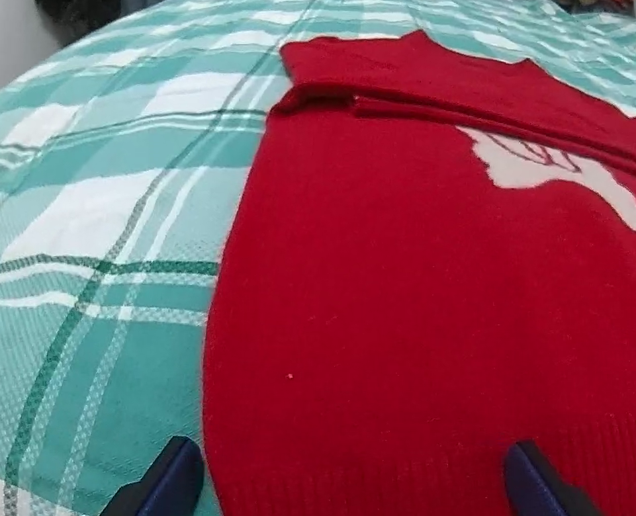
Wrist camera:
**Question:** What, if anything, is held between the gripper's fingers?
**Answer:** Nothing appears to be gripped, as the two fingers are spread wide apart.

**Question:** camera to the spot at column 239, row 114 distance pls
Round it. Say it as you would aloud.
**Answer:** Twenty-eight centimetres.

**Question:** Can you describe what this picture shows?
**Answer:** A red knitted garment with a pale design lies partly folded on a green and white plaid cover, with two dark gripper tips at the bottom edge.

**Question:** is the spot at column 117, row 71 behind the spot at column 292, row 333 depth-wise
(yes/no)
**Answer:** Yes.

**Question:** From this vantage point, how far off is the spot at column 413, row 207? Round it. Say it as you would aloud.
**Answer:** Seventeen centimetres.

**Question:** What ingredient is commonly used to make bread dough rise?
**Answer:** Yeast

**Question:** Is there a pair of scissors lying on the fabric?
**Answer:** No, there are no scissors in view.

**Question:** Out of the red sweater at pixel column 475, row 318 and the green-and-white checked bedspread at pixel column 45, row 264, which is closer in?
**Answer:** The red sweater.

